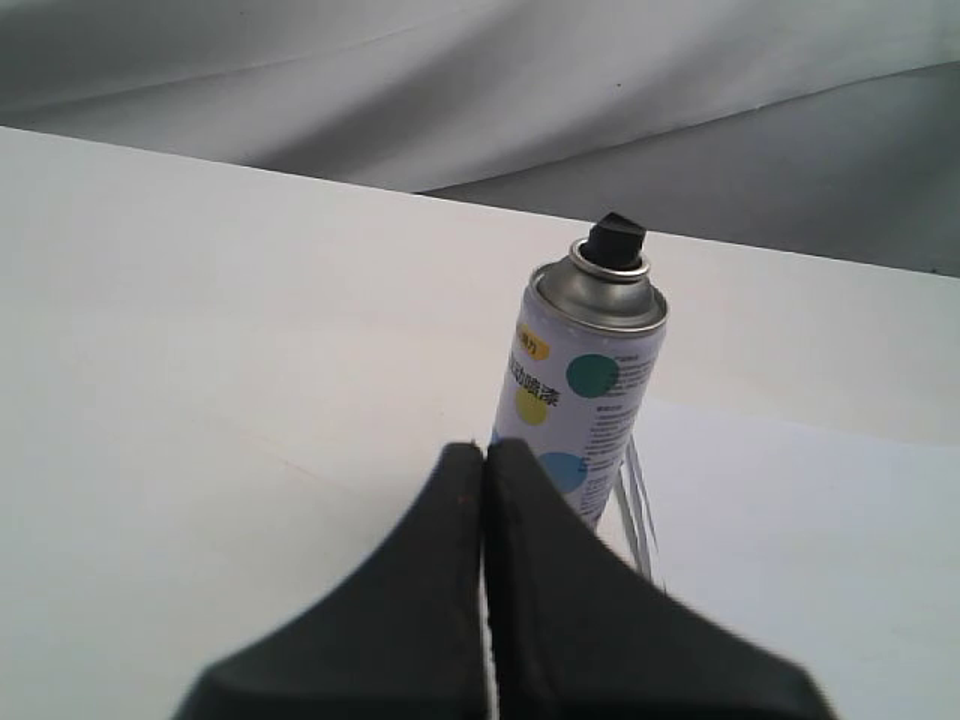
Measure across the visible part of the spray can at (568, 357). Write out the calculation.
Actual size ≈ 4.6 cm
Edge pixels: (513, 339), (645, 383)
Apparent size = √((645 - 513)² + (383 - 339)²) = 139 px
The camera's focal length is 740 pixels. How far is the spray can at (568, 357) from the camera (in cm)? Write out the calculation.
Depth = focal length × actual size / apparent size = 740 × 4.6 / 139 = 24.5 cm
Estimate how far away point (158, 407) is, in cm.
39.1
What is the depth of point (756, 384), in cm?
48.9
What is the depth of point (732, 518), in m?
0.381
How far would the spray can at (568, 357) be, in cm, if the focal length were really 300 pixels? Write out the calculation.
Depth = focal length × actual size / apparent size = 300 × 4.6 / 139 = 9.9 cm
